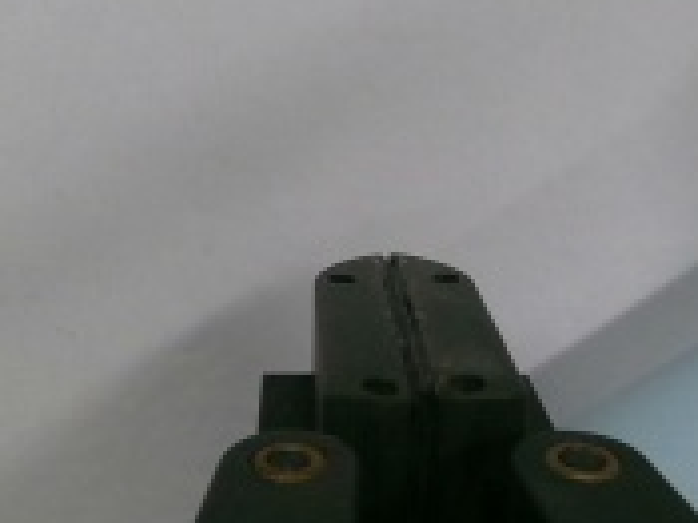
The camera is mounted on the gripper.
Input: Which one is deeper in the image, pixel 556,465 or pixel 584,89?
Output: pixel 584,89
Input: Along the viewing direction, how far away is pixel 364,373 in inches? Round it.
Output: 3
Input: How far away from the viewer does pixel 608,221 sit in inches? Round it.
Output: 5
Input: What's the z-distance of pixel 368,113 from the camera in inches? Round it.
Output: 5
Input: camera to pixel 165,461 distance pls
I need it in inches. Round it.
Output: 5
